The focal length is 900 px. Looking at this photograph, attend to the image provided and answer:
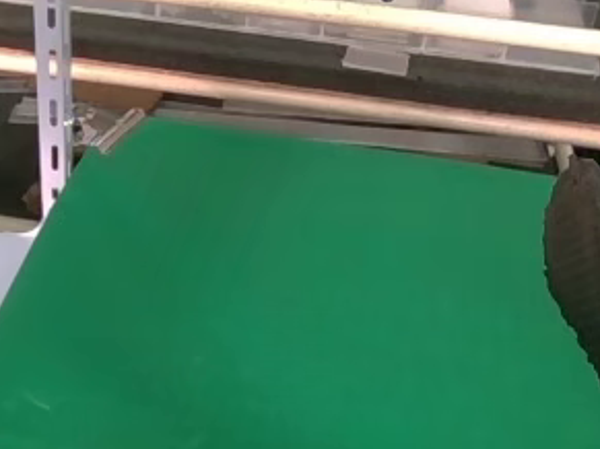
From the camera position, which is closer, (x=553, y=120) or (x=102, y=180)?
(x=102, y=180)

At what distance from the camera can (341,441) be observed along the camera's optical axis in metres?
0.584

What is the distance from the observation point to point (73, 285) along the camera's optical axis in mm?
659

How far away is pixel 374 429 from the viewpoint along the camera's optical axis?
59.6 cm

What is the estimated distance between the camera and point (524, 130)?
102.6 cm

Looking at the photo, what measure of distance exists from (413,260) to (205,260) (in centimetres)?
16.5

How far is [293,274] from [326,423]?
0.140 meters

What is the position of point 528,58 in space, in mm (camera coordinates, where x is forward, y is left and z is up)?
(1052, -263, 194)

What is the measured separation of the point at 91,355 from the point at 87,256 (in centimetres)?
10.0

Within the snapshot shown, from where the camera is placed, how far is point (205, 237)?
28.26 inches

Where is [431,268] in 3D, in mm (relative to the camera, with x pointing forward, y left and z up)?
(726, -102, -33)

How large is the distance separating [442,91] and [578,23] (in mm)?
202

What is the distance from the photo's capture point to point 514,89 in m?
1.019

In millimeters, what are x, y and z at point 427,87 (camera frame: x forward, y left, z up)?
(1017, -142, 156)

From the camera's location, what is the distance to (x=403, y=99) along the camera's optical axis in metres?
1.009

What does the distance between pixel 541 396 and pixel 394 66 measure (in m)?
0.497

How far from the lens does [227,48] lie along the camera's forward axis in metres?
1.037

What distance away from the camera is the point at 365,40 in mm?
1050

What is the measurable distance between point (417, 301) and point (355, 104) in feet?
1.223
